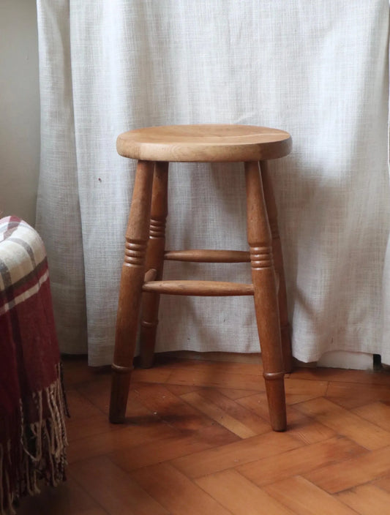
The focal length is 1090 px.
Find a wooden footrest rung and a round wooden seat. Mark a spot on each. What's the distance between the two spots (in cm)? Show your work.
Wooden footrest rung: at (197, 288), depth ≈ 185.0 cm
Round wooden seat: at (204, 143), depth ≈ 176.5 cm
Offset in the image plane ≈ 23.8 cm
Depth offset = 185.0 − 176.5 = 8.5 cm
Total distance = √(offset in the image plane² + depth offset²) = √(23.8² + 8.5²) = 25.3 cm
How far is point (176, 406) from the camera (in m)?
1.967
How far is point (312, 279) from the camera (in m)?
2.042
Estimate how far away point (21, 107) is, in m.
2.112
